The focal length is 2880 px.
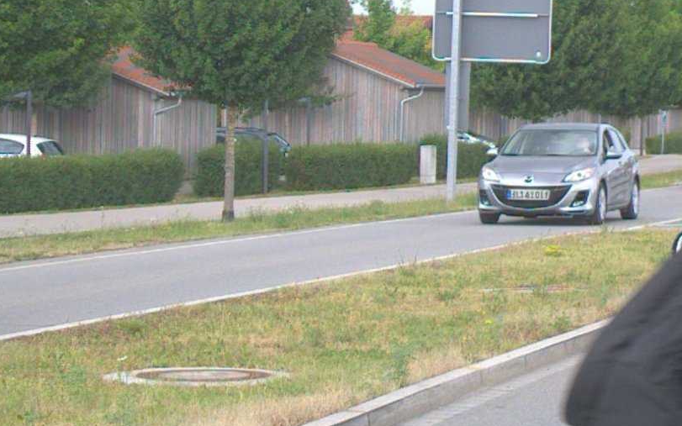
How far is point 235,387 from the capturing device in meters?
15.4

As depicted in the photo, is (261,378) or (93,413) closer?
(93,413)

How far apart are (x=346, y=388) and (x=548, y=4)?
151 ft

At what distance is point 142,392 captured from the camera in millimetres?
15017

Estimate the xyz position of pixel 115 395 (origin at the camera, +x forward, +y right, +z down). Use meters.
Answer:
(14.47, -1.13, 0.91)

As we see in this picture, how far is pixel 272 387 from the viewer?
15.3 metres

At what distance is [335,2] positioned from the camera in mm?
50350

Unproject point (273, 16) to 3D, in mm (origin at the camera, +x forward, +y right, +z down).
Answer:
(49239, -1153, -3338)

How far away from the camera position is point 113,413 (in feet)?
45.2

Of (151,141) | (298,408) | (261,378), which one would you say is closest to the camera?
(298,408)

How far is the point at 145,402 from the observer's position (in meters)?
14.2

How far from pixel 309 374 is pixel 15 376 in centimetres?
169

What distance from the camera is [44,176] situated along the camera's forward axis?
181 ft

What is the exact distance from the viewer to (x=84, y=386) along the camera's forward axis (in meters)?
15.5

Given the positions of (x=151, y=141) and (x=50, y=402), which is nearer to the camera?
(x=50, y=402)

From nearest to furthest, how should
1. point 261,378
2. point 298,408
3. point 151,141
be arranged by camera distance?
1. point 298,408
2. point 261,378
3. point 151,141

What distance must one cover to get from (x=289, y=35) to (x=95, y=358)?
1288 inches

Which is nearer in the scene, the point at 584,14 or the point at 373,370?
the point at 373,370

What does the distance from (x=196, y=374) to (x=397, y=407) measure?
2.61 meters

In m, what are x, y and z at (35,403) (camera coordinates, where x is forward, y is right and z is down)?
(13.82, -1.46, 0.91)

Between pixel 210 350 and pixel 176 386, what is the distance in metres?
2.47

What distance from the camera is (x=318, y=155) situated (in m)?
73.9

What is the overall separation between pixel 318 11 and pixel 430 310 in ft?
96.4
